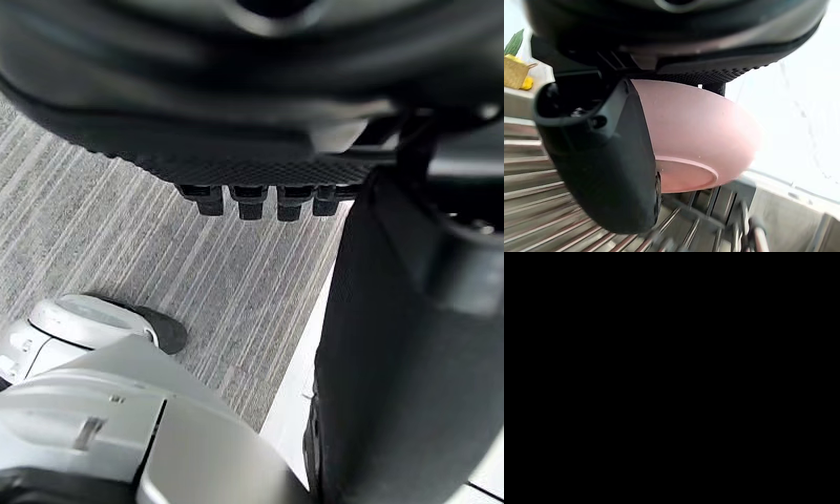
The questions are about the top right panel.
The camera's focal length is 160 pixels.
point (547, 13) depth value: 4.0 cm.
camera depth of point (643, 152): 6.3 cm.
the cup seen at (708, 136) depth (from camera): 8.5 cm.
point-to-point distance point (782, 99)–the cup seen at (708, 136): 34.2 cm.
